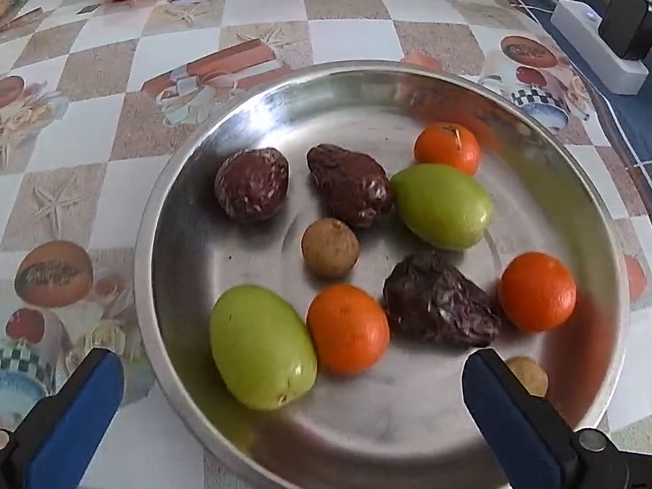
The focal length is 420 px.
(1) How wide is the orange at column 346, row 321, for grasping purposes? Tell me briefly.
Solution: Just about 29 mm.
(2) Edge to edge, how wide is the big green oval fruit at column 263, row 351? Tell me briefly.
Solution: Maybe 38 mm.
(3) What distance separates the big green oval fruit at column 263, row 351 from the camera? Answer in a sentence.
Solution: The big green oval fruit at column 263, row 351 sits about 148 mm away.
